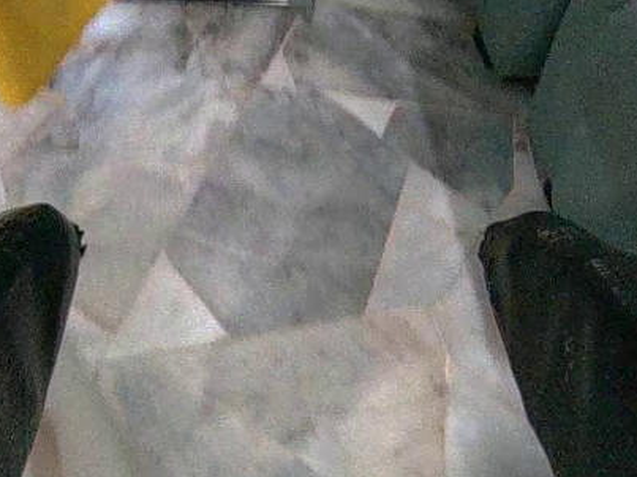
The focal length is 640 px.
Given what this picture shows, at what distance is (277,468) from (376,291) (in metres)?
0.27

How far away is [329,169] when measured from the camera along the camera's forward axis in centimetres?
97.3

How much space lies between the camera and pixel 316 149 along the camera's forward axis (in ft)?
3.27

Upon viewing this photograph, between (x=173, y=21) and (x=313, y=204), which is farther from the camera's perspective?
(x=173, y=21)

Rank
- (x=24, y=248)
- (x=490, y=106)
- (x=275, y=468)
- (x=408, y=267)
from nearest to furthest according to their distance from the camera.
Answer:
(x=24, y=248) < (x=275, y=468) < (x=408, y=267) < (x=490, y=106)

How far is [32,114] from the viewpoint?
951 millimetres

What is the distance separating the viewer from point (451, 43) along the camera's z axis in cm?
120.1

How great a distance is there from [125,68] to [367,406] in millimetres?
675

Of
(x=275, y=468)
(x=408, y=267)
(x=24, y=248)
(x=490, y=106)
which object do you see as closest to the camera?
(x=24, y=248)

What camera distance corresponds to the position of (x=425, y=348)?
832 mm

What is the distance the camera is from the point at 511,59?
107.7cm

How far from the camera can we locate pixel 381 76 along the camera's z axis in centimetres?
111.7

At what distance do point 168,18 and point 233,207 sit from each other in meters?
0.46

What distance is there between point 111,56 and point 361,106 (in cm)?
43.8

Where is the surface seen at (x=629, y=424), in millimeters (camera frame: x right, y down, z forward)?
(33, 19, 72)

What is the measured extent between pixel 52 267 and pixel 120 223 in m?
0.81

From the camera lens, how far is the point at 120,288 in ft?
2.66

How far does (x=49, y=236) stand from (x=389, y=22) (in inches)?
47.68

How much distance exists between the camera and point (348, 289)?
0.86 m

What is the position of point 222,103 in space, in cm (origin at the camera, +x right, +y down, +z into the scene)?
(-15.8, -22.2, 102.4)

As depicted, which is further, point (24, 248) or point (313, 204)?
point (313, 204)

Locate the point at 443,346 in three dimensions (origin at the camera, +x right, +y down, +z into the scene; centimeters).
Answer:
(15.6, 13.6, 83.7)

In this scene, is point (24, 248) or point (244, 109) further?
point (244, 109)
